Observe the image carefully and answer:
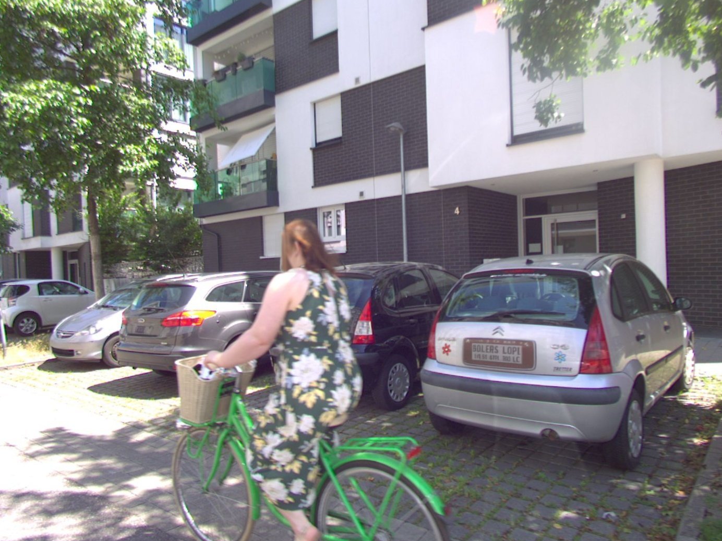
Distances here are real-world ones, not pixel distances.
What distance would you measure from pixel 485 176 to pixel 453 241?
1.71m

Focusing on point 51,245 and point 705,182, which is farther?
point 51,245

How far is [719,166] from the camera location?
9.58m

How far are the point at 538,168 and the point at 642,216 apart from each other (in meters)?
2.76

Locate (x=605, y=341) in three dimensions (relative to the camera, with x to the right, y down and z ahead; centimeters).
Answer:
(167, 47, 357)

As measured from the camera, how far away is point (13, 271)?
29.9 meters

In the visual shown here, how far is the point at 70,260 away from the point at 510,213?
27.4 m

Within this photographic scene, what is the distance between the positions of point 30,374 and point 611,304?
8.73m

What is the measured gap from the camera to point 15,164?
30.4 ft

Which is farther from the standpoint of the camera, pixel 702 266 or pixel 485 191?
pixel 485 191

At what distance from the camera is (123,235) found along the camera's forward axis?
76.1ft

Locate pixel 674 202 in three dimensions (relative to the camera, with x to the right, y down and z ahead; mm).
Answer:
(6077, -1280, 10208)

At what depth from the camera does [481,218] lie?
11.9 metres

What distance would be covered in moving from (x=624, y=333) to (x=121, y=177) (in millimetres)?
10322

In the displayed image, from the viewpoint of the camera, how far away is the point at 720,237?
9.64 m

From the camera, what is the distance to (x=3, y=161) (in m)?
9.11

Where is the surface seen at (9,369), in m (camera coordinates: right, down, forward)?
(-6.16, 1.68, 9.01)

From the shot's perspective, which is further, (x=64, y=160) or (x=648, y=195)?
(x=64, y=160)

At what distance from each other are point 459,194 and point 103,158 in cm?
775

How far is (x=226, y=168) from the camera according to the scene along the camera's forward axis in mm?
18927

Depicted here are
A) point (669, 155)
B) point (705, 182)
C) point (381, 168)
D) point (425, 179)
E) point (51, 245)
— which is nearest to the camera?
point (669, 155)

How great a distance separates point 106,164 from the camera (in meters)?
11.0

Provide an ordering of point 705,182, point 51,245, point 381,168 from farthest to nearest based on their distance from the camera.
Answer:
point 51,245 > point 381,168 > point 705,182
